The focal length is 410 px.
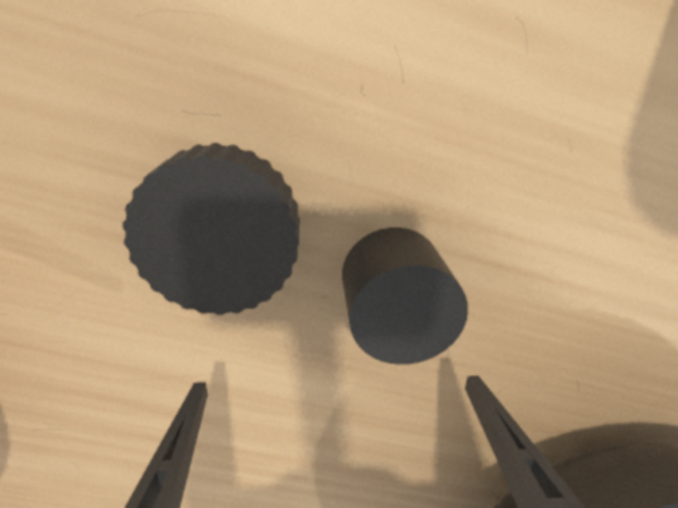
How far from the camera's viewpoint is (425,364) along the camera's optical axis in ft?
0.500

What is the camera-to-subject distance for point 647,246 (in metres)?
0.137

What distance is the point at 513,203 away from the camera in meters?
0.127

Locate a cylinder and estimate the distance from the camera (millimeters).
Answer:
[401, 297], 108 millimeters

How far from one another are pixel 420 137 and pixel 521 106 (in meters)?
0.028

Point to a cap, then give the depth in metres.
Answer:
(213, 229), 0.106 metres

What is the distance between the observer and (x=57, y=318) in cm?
13.3

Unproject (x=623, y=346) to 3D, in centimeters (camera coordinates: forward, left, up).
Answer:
(15.5, -10.2, -3.3)

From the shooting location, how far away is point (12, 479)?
164 mm

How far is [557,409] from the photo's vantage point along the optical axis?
0.167 m

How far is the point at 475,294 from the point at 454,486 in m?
0.098

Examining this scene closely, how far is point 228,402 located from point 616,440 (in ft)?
0.523

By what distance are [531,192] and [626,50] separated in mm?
41

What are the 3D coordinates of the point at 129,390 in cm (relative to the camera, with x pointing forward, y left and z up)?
(14.8, 7.7, -5.0)

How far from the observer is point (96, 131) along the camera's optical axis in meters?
0.109

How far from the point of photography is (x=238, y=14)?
100mm

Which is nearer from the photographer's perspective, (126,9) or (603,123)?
(126,9)
